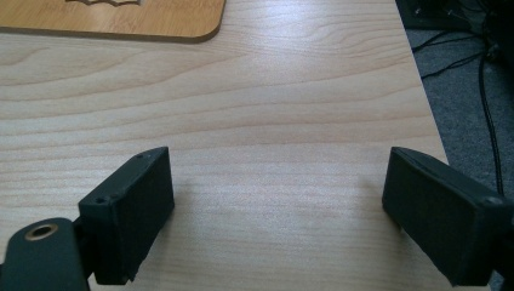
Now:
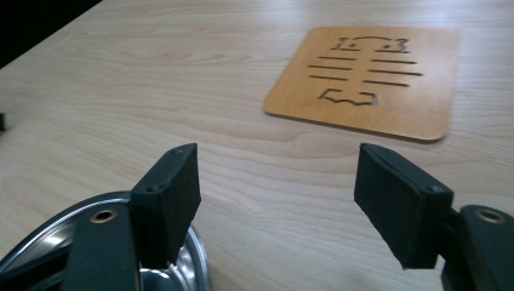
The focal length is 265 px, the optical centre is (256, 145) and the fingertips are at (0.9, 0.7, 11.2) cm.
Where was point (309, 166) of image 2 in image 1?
[43, 93]
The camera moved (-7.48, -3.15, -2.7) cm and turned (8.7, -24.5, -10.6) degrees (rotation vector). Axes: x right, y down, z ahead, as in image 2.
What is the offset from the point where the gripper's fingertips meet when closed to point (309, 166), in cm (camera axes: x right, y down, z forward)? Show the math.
Match in image 1: (43, 93)
Lens distortion: small
Corrected for the turn = (43, 93) rotated by (-8.7, 24.5, 10.6) degrees = (197, 119)
Parallax in x = 197 − 309 = -112 px
Pixels from centre = 197 − 256 = -59 px
Depth = (focal length × move right − pixels from centre × move ahead) ÷ parallax = (265 × (-7.48) − (-59) × (-2.7)) ÷ (-112) = (-1982.2 − 159.3) ÷ (-112) = -2141.5 ÷ (-112) = 19.1 cm
Right of the camera = (x − centre x) × depth ÷ focal length = (309 − 256) × 19.1 ÷ 265 = 3.8 cm
Down from the camera = (y − centre y) × depth ÷ focal length = (166 − 145) × 19.1 ÷ 265 = 1.5 cm
Offset = (right, down, depth) − fingertips = (3.8, 1.5, 19.1) − (0.9, 0.7, 11.2) = (2.9, 0.8, 7.9) cm
Would the fingertips close on that exact spot? no
